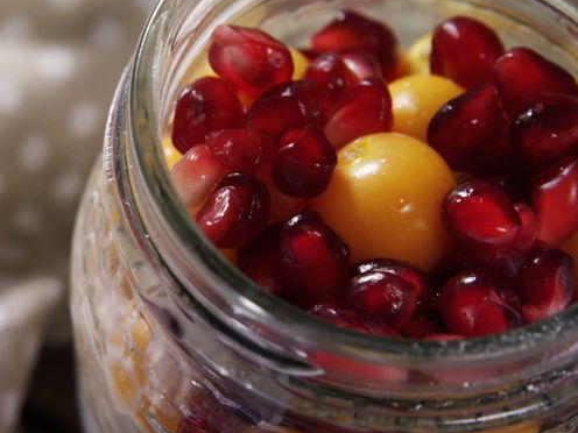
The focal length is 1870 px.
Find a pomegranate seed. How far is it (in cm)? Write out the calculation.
Location: (562, 199)
Edge pixels: (549, 247), (572, 156)
Size in the image = √((572 − 549)² + (247 − 156)²) = 94 px
Actual size ≈ 1.1 cm
Distance = focal length × actual size ÷ size in the image = 1870 × 1.1 ÷ 94 = 21.9 cm
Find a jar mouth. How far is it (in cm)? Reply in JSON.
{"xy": [390, 349], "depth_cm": 19.2}
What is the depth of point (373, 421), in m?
0.202
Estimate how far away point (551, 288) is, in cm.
21.2
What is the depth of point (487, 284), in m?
0.211
